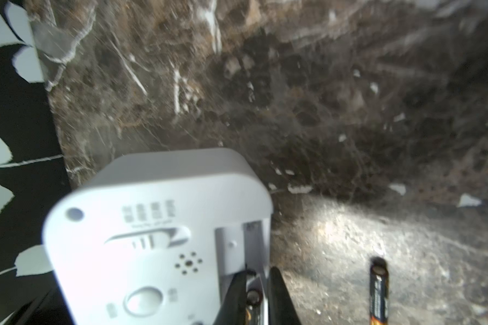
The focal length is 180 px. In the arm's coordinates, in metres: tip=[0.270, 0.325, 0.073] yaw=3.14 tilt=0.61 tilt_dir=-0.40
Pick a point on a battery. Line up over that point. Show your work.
Battery: pixel (378, 271)
Going straight down, the gripper lands at: (256, 272)
Offset right in the image: about 0.055 m
Offset up in the image: about -0.013 m
Image right, in the arm's axes = (cos(yaw), sin(yaw)) = (cos(3.14), sin(3.14)) = (-1.000, 0.002)
Image up, in the arm's axes = (-sin(yaw), cos(yaw)) = (-0.002, -1.000)
Move = offset right * image right + offset up * image up = 0.055 * (-1.000, 0.002) + (-0.013) * (-0.002, -1.000) = (-0.055, 0.013) m
Target = tip + move = (0.270, 0.325) + (-0.055, 0.013) = (0.215, 0.338) m
Distance to move = sqrt((-0.055)^2 + 0.013^2) = 0.057 m
Already lined up (within 0.02 m)? 0.057 >= 0.02, so no
